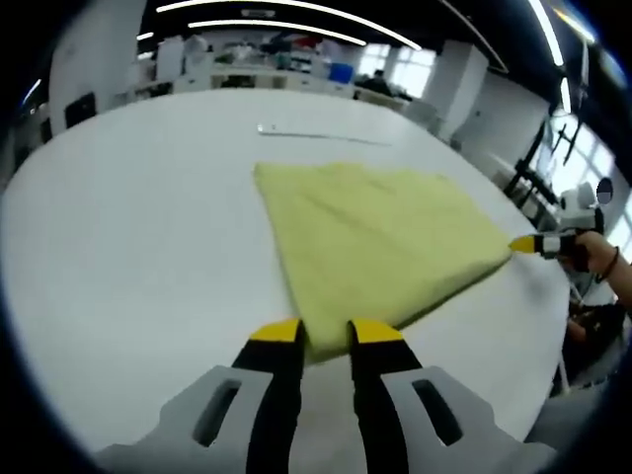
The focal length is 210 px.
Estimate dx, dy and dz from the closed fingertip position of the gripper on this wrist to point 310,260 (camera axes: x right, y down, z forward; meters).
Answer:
(-0.008, -0.029, 0.034)

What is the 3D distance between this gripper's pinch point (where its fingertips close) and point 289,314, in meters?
0.02

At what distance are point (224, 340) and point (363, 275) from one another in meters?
0.11

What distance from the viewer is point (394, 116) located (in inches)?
32.85

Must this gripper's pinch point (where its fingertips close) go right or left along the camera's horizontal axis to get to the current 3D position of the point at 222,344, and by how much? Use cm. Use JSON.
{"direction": "left", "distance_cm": 5.8}

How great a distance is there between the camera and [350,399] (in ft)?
0.31

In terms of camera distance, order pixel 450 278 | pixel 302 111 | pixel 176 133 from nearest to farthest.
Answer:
pixel 450 278 < pixel 176 133 < pixel 302 111

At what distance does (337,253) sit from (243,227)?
0.271 feet

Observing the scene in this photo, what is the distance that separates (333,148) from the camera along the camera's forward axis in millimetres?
336

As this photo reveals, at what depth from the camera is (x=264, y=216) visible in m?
0.19

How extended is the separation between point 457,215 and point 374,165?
15.5 cm

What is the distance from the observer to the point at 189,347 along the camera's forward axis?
0.305 feet

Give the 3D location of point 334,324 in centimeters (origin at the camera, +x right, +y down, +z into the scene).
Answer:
(0.7, 5.9, 12.4)

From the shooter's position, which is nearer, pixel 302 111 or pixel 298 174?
pixel 298 174

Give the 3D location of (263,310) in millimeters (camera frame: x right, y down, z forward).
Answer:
(-39, 51, 125)

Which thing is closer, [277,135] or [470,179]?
[277,135]

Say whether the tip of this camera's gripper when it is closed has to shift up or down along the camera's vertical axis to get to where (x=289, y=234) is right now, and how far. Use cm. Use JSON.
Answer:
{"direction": "up", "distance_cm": 4.8}

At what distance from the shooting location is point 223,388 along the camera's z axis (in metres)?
0.05

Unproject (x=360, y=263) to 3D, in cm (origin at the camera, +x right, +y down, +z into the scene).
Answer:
(3.0, 2.5, 16.5)

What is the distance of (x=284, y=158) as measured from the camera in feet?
0.90

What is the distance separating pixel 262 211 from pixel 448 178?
0.40 metres

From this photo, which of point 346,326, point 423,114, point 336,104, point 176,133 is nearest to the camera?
point 346,326

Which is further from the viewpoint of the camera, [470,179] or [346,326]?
[470,179]

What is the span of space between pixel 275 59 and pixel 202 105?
547.0 cm

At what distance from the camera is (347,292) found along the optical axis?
14.3cm

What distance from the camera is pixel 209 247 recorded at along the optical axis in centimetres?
14.8

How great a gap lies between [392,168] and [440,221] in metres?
0.14
